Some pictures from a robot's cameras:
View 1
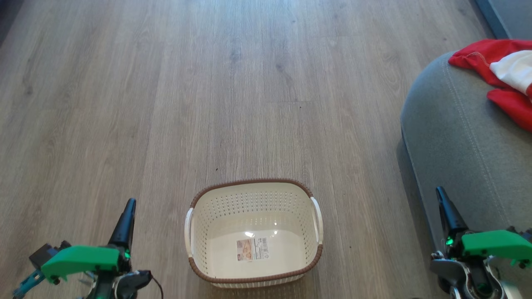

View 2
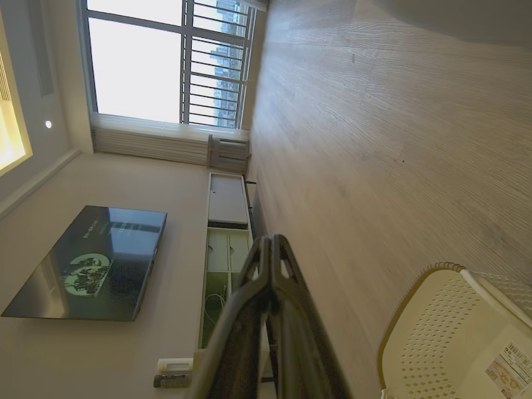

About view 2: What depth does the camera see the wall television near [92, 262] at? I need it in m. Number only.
2.04
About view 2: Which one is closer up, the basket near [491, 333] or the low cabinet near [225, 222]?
basket
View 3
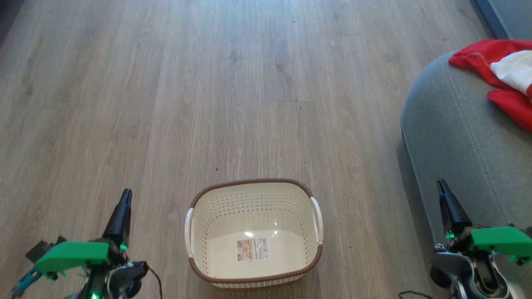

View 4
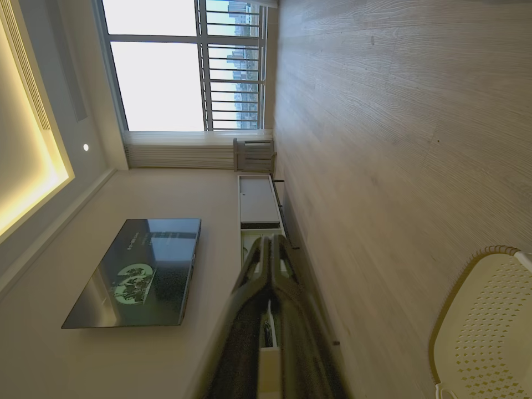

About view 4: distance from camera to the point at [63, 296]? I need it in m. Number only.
2.10
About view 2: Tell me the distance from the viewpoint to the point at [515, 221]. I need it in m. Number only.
0.44
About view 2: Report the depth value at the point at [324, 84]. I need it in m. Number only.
1.32
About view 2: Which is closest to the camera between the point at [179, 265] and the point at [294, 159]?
point at [294, 159]
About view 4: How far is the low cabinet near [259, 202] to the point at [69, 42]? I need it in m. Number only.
3.53
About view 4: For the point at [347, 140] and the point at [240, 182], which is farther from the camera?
point at [240, 182]
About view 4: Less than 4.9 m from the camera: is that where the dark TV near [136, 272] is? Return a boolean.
True
